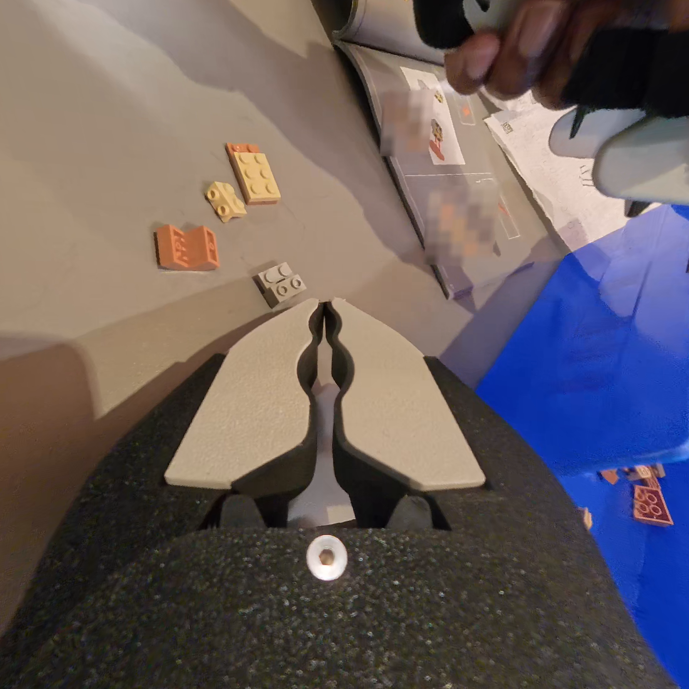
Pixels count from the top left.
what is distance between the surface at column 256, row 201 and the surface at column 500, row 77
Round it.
distance from the surface at column 256, row 201 to the surface at column 500, row 77 is roughly 12 centimetres
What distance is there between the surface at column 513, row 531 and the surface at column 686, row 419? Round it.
In the real scene, the surface at column 513, row 531 and the surface at column 686, row 419 are separated by 9 centimetres, point to point.
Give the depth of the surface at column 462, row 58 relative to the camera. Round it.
Measured from the camera, the surface at column 462, row 58 is 14 centimetres away.
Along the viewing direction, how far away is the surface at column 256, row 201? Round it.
The surface at column 256, row 201 sits 15 centimetres from the camera.
